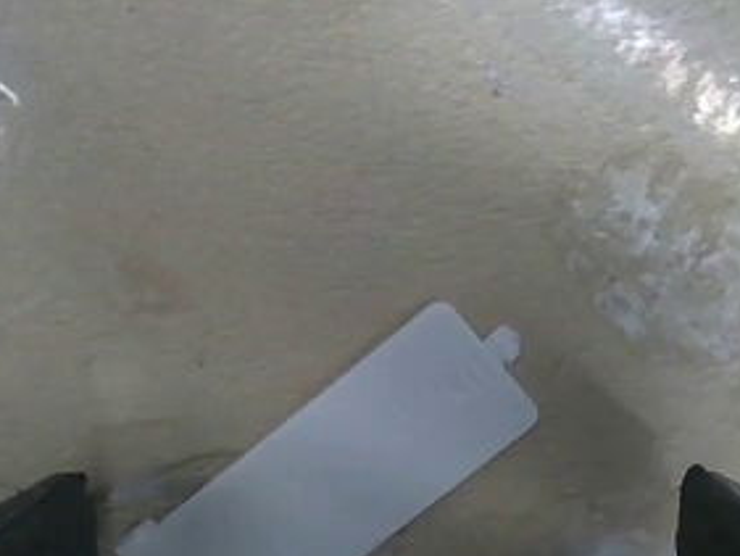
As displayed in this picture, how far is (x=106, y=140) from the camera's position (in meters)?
0.137

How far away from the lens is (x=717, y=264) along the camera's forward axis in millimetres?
148

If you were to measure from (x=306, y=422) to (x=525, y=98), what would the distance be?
0.179ft

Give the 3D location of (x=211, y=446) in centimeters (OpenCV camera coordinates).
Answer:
(-2.3, 2.5, 15.0)

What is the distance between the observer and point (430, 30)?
0.136m

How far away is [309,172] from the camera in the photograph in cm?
14.0

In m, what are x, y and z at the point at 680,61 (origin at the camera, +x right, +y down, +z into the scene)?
(0.041, -0.028, 0.140)

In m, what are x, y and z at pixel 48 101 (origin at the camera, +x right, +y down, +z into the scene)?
(-0.041, -0.022, 0.136)

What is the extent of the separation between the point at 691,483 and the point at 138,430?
7.9 cm

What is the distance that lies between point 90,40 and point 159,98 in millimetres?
11

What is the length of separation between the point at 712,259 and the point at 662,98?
2.4 cm

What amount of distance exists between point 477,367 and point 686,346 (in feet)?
0.101

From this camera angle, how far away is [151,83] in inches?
5.35

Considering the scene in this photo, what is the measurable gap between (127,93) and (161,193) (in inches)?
0.53

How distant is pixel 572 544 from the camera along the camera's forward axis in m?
0.158

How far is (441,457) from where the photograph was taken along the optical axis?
153 millimetres

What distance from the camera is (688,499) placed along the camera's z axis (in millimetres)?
141

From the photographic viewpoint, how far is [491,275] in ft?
0.479
